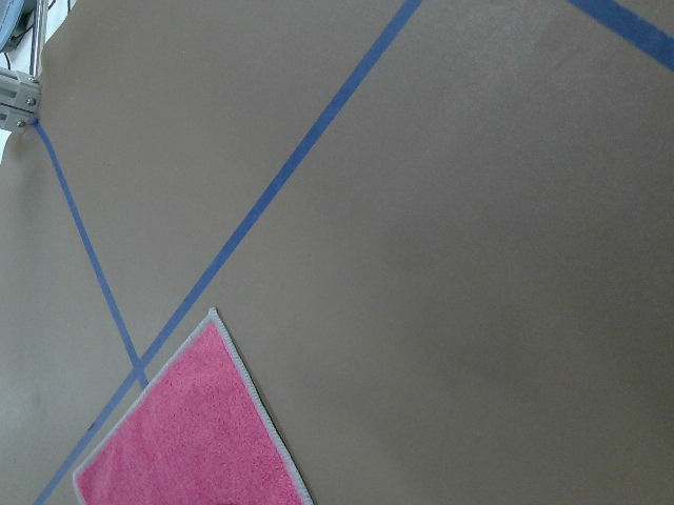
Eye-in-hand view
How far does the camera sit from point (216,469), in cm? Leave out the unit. 33.9
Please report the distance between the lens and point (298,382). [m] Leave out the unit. 0.306
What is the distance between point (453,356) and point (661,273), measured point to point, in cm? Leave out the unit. 9.9
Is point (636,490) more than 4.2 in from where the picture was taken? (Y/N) Y
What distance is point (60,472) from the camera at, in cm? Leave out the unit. 48.1
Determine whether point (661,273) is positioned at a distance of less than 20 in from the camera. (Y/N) Y
